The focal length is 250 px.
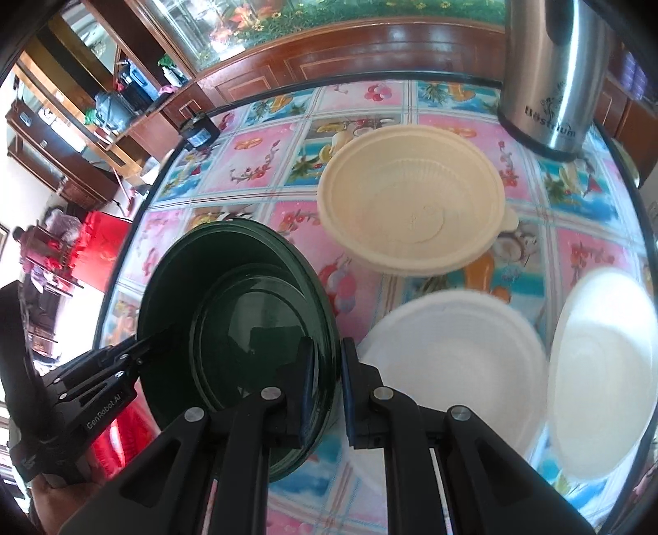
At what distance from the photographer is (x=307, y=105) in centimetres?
32.1

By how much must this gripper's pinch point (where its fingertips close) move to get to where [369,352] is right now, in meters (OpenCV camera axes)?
(0.023, 0.005, 0.008)

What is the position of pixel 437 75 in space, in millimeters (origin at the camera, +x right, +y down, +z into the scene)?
(171, -312, 268)

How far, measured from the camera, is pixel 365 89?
295 millimetres

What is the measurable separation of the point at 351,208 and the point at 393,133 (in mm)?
81

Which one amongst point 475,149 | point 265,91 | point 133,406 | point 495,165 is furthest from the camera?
point 265,91

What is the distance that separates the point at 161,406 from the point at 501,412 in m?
0.25

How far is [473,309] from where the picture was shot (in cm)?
12.9

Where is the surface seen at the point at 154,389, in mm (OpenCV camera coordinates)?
(-135, 87, 151)

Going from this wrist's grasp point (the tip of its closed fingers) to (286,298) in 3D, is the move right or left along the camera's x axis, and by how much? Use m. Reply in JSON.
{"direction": "left", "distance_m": 0.031}

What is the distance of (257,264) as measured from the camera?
0.19m

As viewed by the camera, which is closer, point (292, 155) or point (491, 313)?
point (491, 313)

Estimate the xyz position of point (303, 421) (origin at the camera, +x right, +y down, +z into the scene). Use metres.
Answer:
(-0.007, 0.044, 0.069)

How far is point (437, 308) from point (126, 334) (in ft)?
1.27

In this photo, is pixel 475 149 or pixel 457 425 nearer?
pixel 457 425

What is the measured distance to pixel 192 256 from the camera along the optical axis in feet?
0.57

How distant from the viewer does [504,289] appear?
16.2 cm

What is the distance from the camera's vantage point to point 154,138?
107.4 centimetres

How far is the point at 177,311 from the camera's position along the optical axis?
189mm

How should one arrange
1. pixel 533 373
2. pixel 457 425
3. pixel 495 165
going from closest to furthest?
pixel 457 425
pixel 533 373
pixel 495 165

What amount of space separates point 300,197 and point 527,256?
0.23m

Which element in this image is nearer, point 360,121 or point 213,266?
point 213,266

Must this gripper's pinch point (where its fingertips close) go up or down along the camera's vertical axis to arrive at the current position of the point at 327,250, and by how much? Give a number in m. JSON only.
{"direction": "up", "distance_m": 0.062}

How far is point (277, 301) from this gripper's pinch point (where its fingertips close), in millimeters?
70

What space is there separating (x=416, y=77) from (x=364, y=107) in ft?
0.38

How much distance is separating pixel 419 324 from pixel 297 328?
0.275ft

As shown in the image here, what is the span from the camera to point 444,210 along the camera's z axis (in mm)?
199
